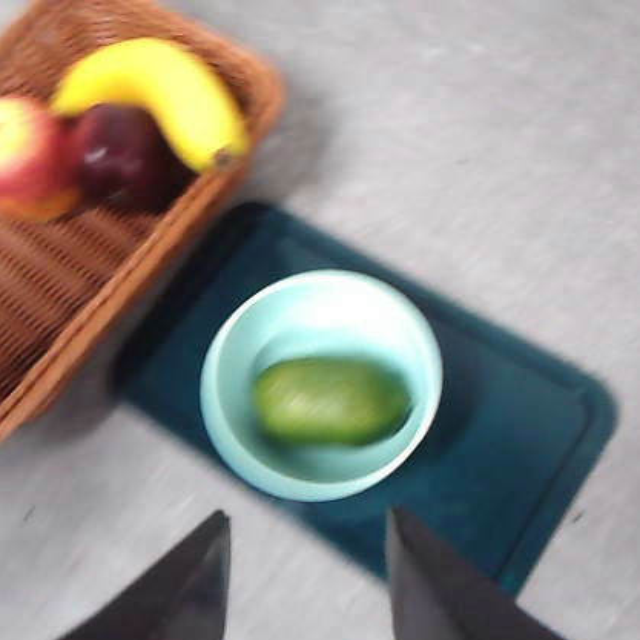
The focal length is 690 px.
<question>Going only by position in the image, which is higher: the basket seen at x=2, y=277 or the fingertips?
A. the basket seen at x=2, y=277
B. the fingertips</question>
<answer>A. the basket seen at x=2, y=277</answer>
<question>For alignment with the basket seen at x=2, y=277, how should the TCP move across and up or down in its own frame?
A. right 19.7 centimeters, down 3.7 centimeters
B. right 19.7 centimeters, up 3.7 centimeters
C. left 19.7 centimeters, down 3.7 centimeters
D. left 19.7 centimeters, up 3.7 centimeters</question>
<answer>C. left 19.7 centimeters, down 3.7 centimeters</answer>
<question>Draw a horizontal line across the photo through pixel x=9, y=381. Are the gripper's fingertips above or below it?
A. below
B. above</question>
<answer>A. below</answer>
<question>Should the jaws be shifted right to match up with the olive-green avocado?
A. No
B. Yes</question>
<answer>B. Yes</answer>
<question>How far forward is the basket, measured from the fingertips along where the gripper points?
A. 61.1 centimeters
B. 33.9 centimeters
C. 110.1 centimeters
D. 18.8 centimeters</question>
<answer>B. 33.9 centimeters</answer>
